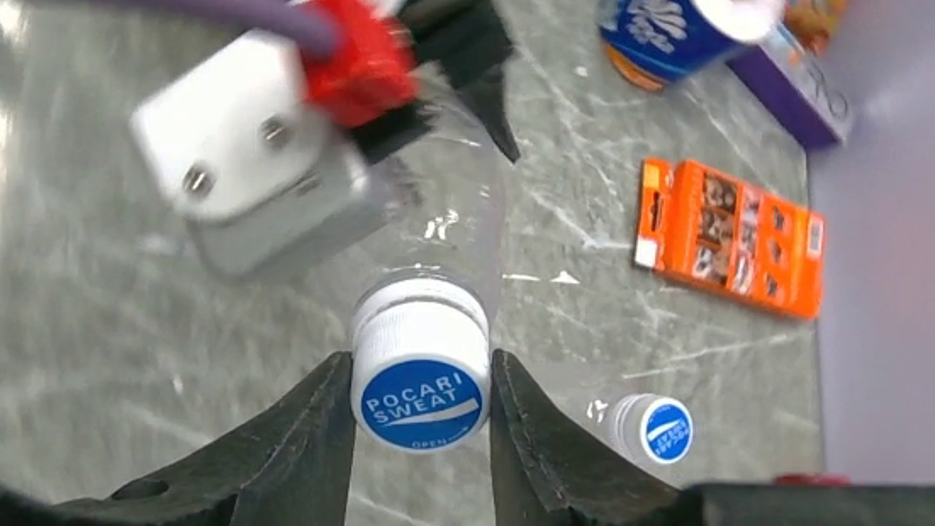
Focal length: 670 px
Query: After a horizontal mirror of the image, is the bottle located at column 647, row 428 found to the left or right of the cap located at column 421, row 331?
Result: left
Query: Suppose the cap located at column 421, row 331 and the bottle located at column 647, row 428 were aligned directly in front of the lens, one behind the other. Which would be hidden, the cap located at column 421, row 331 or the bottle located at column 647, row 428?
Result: the bottle
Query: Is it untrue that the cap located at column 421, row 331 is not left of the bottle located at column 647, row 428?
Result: yes
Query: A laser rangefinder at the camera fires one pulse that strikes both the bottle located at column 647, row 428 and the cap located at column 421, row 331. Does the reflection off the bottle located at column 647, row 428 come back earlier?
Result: no
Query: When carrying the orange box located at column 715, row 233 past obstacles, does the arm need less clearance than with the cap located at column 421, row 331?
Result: no
